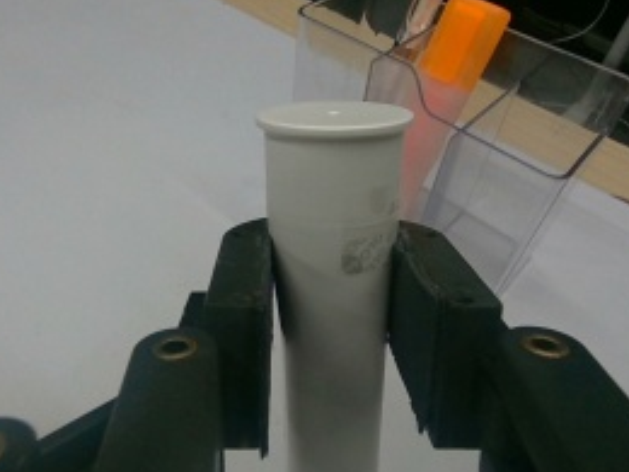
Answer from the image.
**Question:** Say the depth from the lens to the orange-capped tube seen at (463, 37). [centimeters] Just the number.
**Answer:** 22.2

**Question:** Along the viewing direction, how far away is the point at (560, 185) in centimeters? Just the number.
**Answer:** 18.7

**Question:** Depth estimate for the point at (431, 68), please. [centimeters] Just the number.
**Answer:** 23.2

